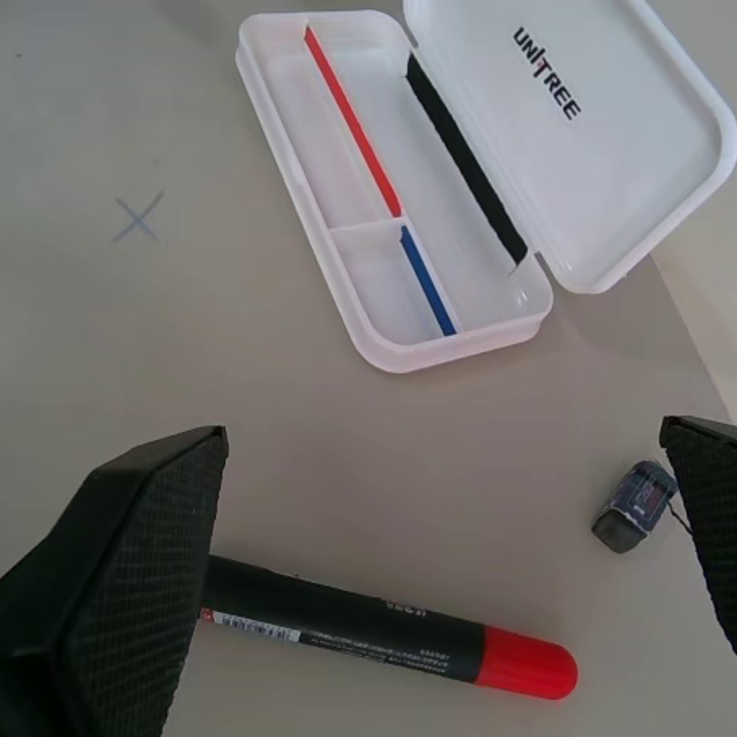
Let me know the depth of the red cap.
=> 7.5 inches
How wide is the red cap where the fingers would close on it?
=> 0.6 inches
